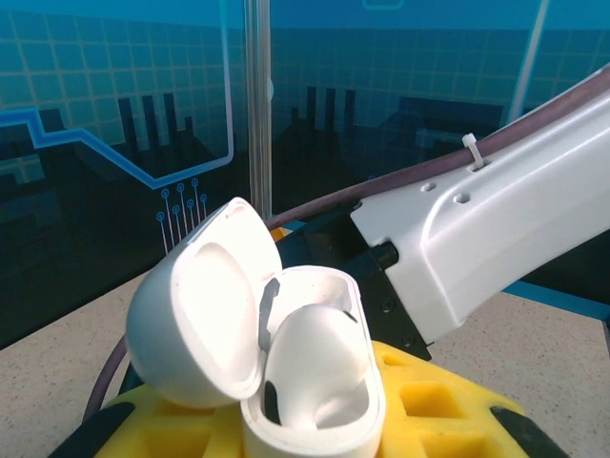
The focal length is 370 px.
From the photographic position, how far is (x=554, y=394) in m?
0.442

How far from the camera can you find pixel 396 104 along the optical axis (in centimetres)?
68.3

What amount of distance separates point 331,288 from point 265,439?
0.039m

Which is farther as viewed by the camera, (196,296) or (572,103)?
(572,103)

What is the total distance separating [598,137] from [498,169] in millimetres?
36

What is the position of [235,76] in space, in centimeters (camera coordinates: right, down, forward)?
(-14.2, -31.2, 76.1)

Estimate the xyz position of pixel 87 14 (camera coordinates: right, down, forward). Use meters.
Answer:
(-0.293, -0.287, 0.494)

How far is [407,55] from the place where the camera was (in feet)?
2.111

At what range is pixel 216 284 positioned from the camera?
6.8cm

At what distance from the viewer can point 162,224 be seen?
68.9cm

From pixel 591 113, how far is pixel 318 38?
2.141 feet

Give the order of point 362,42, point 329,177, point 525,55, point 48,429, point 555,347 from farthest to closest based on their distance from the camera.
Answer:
point 329,177 > point 362,42 > point 525,55 > point 555,347 > point 48,429

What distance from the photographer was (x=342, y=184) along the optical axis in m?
0.802

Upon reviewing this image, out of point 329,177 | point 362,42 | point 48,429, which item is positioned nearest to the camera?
point 48,429

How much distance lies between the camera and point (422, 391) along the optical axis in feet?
0.238

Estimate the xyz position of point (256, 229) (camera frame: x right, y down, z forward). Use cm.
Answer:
(-1.2, 0.0, 9.3)

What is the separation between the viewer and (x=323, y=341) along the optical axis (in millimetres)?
61

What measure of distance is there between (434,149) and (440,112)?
2.61 inches

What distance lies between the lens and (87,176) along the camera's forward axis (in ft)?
1.792

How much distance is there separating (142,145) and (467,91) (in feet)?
1.804

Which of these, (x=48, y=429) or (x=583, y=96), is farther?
(x=48, y=429)

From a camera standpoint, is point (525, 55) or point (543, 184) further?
point (525, 55)

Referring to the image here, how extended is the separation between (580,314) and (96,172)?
80.5cm
